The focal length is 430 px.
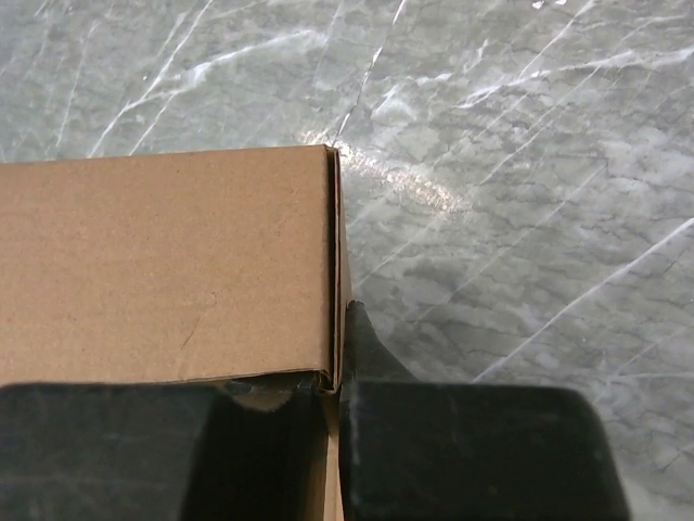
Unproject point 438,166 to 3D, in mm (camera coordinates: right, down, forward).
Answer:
(44, -48, 224)

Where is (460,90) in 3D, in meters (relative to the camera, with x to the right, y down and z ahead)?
(0.055, -0.088, 0.222)

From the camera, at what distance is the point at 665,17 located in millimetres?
193

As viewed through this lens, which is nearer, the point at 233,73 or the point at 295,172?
the point at 295,172

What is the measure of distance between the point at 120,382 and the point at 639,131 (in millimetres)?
225

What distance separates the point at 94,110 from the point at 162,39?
7.4 centimetres

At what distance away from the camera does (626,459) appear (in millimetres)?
189

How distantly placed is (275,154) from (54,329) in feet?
0.214

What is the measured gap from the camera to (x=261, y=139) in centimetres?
26.1

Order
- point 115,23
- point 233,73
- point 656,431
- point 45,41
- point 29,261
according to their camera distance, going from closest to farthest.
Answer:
point 29,261 < point 656,431 < point 233,73 < point 115,23 < point 45,41

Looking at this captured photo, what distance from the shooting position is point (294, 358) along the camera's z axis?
0.290ft

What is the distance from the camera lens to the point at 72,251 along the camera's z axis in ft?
0.332

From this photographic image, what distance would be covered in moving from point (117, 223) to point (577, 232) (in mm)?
190

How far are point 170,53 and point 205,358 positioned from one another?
273 mm

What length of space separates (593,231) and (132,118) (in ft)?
0.980

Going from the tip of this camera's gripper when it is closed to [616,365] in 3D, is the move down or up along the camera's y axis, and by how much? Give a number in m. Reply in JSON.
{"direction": "down", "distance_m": 0.030}

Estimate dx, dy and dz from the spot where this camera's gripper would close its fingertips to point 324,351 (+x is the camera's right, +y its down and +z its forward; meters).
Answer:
(-0.001, 0.002, -0.057)

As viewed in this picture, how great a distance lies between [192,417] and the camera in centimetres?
3.2

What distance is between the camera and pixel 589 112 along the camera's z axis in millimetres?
202

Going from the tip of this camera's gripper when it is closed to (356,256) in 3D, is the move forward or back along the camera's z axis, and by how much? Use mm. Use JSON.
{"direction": "forward", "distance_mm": 88}

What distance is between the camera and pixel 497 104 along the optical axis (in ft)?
0.708

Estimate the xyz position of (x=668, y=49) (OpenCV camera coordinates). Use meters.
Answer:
(0.143, -0.095, 0.192)

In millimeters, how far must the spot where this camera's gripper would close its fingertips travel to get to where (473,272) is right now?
93

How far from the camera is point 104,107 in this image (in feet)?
1.010

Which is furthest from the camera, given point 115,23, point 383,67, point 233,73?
point 115,23

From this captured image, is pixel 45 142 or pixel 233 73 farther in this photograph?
pixel 45 142

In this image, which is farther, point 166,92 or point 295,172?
point 166,92
